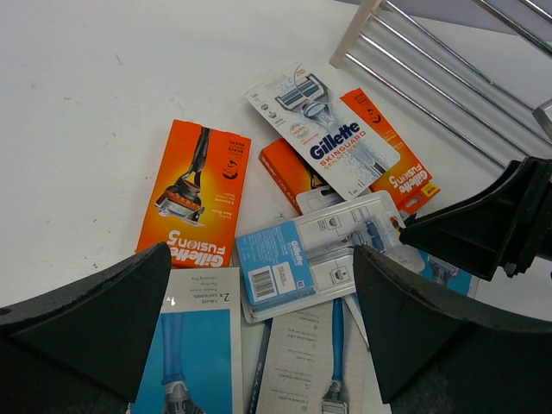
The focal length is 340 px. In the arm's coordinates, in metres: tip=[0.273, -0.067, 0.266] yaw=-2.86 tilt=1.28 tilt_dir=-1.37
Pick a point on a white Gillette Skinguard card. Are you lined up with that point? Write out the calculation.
White Gillette Skinguard card: at (340, 146)
Spot straight below the gripper: (216, 302)
Error right in the image ≈ 0.142 m
Error up in the image ≈ 0.200 m
Image right, in the arm's axes = (cos(yaw), sin(yaw)) = (cos(-2.86), sin(-2.86)) = (-0.961, -0.278)
Image up, in the arm's axes = (-sin(yaw), cos(yaw)) = (0.278, -0.961)
Move = error right · image right + error up · image up = 0.142 · (-0.961, -0.278) + 0.200 · (0.278, -0.961) = (-0.081, -0.232) m
Target = tip + move = (0.273, -0.067) + (-0.081, -0.232) = (0.192, -0.299) m
Distance to move = √((-0.081)² + (-0.232)²) = 0.246 m
Lined up (within 0.02 m)? 0.246 ≥ 0.02, so no
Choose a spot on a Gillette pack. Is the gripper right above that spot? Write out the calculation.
Gillette pack: at (296, 262)
Spot straight below the gripper: (216, 302)
Error right in the image ≈ 0.081 m
Error up in the image ≈ 0.044 m
Image right, in the arm's axes = (cos(yaw), sin(yaw)) = (cos(-2.86), sin(-2.86)) = (-0.961, -0.278)
Image up, in the arm's axes = (-sin(yaw), cos(yaw)) = (0.278, -0.961)
Move = error right · image right + error up · image up = 0.081 · (-0.961, -0.278) + 0.044 · (0.278, -0.961) = (-0.066, -0.065) m
Target = tip + move = (0.273, -0.067) + (-0.066, -0.065) = (0.207, -0.132) m
Distance to move = √((-0.066)² + (-0.065)²) = 0.093 m
Lined up (within 0.02 m)? 0.093 ≥ 0.02, so no
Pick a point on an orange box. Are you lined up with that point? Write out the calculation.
Orange box: at (196, 196)
Spot straight below the gripper: (216, 302)
Error right in the image ≈ -0.030 m
Error up in the image ≈ 0.121 m
Image right, in the arm's axes = (cos(yaw), sin(yaw)) = (cos(-2.86), sin(-2.86)) = (-0.961, -0.278)
Image up, in the arm's axes = (-sin(yaw), cos(yaw)) = (0.278, -0.961)
Move = error right · image right + error up · image up = -0.030 · (-0.961, -0.278) + 0.121 · (0.278, -0.961) = (0.062, -0.108) m
Target = tip + move = (0.273, -0.067) + (0.062, -0.108) = (0.335, -0.175) m
Distance to move = √(0.062² + (-0.108)²) = 0.125 m
Lined up (within 0.02 m)? 0.125 ≥ 0.02, so no
